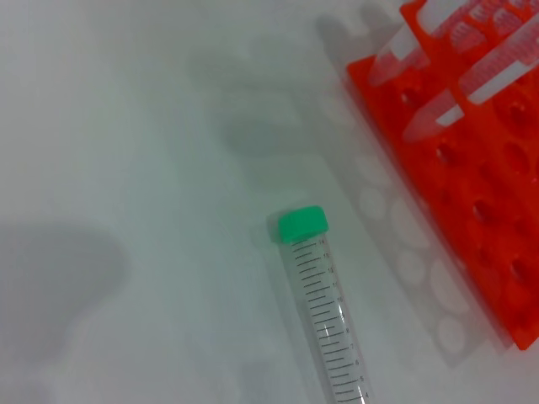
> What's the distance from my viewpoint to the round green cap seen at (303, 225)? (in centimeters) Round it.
21
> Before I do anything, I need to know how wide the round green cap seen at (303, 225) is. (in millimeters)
12
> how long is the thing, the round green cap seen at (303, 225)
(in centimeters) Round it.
2
